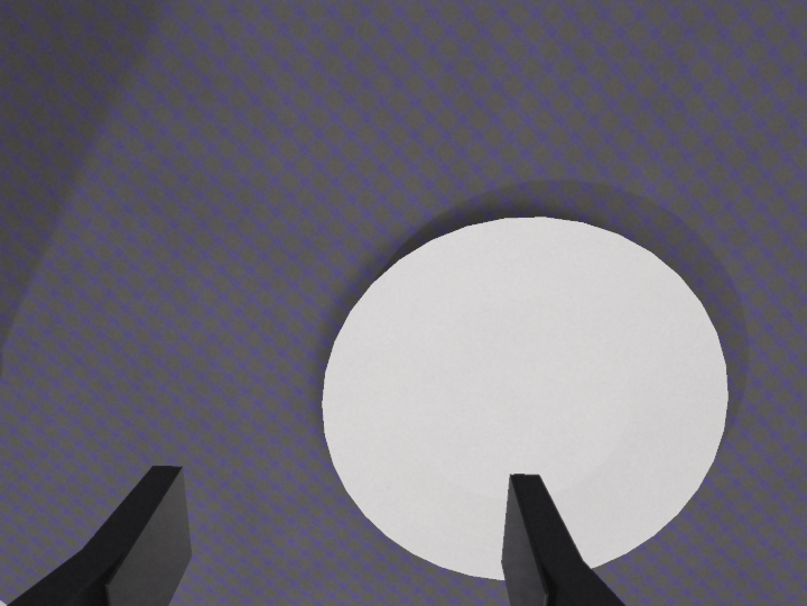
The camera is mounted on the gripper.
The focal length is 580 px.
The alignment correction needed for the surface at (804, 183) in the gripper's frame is two hundred thirty-eight millimetres right and forty-five millimetres up.
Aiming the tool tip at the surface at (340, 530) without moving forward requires thirty-two millimetres left and one hundred ninety-seven millimetres down.
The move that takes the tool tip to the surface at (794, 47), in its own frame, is two hundred nineteen millimetres right, one hundred sixteen millimetres up and two hundred thirty millimetres forward.
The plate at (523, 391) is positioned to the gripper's right.
